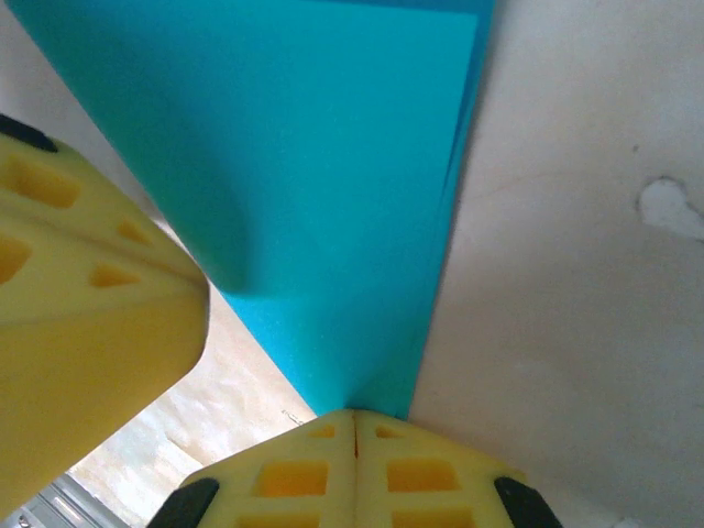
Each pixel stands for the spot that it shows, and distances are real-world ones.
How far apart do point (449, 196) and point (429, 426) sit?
1.79 inches

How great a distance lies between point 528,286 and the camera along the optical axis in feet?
0.210

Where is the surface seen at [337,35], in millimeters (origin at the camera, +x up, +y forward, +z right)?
(33, 60, -2)

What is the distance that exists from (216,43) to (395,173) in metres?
0.035

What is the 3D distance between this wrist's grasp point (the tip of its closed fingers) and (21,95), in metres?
0.121

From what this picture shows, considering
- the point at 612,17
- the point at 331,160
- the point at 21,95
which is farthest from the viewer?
the point at 21,95

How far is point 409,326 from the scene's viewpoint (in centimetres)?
7.6

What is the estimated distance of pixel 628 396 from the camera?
0.204 ft

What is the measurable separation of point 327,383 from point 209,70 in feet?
0.206

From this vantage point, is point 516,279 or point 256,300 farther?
point 256,300

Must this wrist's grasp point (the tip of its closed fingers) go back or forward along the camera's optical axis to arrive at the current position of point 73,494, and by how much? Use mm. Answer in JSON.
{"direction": "forward", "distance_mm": 127}

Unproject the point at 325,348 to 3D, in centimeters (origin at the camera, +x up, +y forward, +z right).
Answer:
(-1.6, 8.7, -0.5)

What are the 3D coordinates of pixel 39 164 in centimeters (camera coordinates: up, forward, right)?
(1.6, 6.5, -4.8)

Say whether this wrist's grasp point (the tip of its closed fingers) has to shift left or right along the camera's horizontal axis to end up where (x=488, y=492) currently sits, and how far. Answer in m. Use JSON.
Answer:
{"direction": "right", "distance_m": 0.019}

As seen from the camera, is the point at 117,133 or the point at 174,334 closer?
the point at 174,334

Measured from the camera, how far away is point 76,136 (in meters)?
0.107

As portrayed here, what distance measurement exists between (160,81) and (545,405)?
0.085 m

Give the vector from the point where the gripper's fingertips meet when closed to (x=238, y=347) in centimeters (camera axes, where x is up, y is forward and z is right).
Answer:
(1.6, 1.1, -2.8)

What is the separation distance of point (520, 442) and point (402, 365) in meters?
0.024

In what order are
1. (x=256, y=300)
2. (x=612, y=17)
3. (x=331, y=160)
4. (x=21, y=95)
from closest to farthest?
(x=612, y=17) → (x=331, y=160) → (x=256, y=300) → (x=21, y=95)

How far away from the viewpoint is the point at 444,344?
0.246 ft

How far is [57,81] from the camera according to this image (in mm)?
103

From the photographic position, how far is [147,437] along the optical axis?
0.489 feet

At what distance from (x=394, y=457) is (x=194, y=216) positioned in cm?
5.9

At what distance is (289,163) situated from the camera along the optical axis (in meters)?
0.072

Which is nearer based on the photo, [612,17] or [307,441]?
[612,17]

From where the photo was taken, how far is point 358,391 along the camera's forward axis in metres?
0.088
